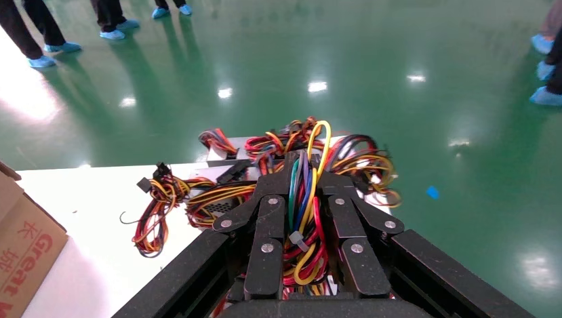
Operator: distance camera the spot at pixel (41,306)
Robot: about 52 cm
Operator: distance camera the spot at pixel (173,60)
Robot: about 267 cm
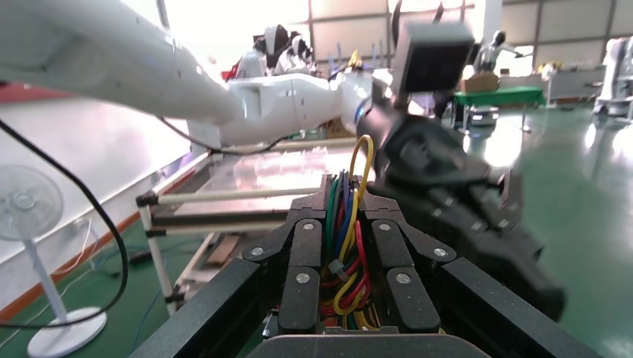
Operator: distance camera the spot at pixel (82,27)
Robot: about 28 cm
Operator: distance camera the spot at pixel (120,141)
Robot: about 296 cm
